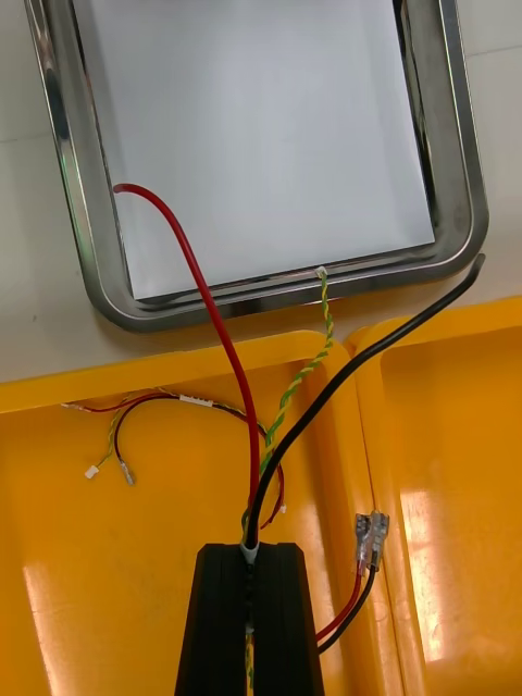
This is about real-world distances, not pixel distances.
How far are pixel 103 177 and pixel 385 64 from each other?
20.6cm

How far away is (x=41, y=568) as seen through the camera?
0.311 m

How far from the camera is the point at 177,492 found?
309 mm

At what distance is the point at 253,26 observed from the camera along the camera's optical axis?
0.932 feet

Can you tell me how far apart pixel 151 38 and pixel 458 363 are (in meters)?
0.307

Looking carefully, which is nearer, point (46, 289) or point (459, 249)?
point (459, 249)

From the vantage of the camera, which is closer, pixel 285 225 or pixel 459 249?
pixel 459 249

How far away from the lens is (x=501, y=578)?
0.318 m

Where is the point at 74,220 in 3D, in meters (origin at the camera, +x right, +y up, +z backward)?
(-0.110, 0.079, -0.264)

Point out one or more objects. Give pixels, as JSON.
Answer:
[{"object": "cables", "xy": [221, 327]}]

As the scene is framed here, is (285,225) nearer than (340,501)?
No

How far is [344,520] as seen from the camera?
264 mm

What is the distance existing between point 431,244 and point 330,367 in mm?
128

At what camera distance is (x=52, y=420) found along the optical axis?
0.994 feet

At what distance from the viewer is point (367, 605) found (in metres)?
0.252

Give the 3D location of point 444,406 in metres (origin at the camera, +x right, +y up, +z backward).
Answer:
(0.138, -0.042, -0.307)

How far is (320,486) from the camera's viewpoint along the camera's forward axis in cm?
31.0

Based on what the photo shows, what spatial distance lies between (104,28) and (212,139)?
0.333 feet
